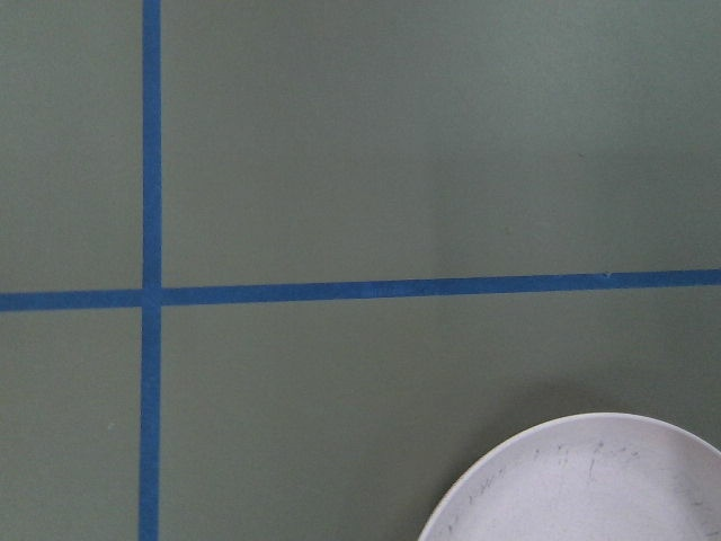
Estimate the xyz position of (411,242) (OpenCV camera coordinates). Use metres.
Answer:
(0.029, -0.018, 0.304)

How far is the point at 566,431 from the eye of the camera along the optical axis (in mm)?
278

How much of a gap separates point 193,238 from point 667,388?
29.0 cm

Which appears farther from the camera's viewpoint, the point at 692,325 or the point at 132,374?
the point at 692,325

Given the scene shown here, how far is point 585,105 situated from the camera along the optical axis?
1.073ft

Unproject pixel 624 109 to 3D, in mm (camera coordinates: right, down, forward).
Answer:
(166, -103, 329)

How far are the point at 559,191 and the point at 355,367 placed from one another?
0.534 ft

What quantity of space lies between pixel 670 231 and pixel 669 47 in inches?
4.83

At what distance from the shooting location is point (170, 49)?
29.7 cm

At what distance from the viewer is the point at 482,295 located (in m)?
0.306

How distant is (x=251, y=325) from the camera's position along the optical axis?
0.944 ft

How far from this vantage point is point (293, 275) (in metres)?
0.293

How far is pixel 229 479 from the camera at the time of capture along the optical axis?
0.278 meters

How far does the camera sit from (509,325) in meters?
0.306

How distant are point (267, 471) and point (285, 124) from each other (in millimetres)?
193

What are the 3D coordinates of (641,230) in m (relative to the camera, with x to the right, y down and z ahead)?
(0.172, -0.026, 0.321)

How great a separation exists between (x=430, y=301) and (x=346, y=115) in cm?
11.9

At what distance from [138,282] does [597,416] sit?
0.837ft

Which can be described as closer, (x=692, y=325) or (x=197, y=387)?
(x=197, y=387)

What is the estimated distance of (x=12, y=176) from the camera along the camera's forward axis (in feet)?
0.920
